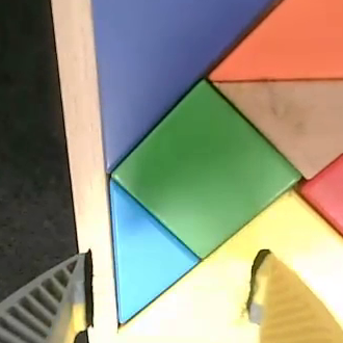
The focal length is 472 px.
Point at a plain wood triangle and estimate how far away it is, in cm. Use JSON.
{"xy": [319, 113], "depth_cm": 11.6}
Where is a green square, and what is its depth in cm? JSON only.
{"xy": [205, 167], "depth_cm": 12.5}
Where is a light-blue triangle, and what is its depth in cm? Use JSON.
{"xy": [144, 248], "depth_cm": 14.0}
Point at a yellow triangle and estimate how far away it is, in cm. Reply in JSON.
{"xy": [231, 318], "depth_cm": 14.4}
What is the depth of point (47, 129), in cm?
13.8
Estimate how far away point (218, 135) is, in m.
0.12
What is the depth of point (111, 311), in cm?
15.2
